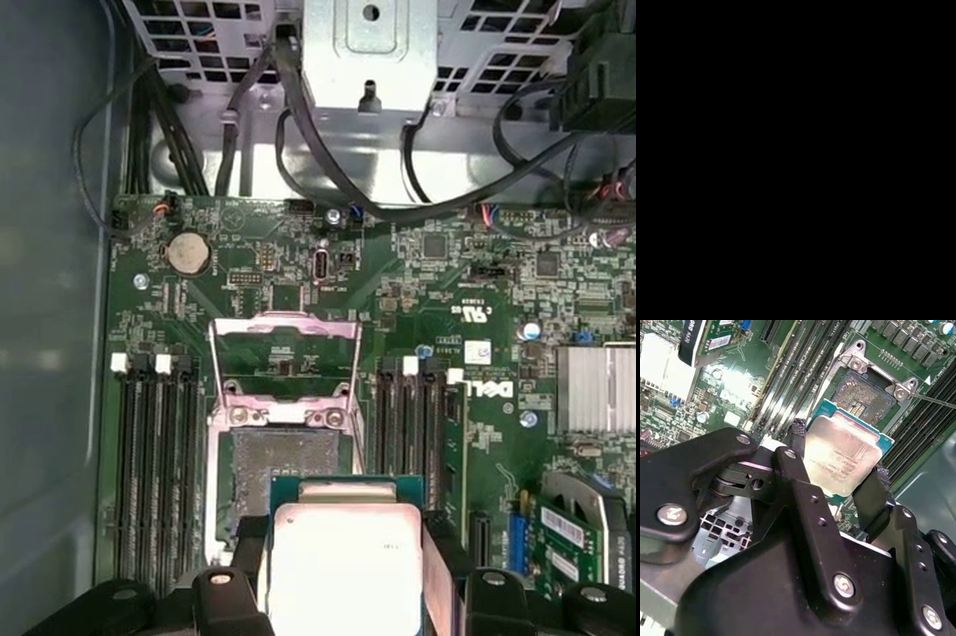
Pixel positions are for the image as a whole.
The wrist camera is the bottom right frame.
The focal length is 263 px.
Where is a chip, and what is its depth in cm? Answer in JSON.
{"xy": [846, 448], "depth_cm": 14.0}
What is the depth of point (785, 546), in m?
0.073
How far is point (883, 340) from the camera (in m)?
0.206
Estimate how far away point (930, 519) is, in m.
0.224
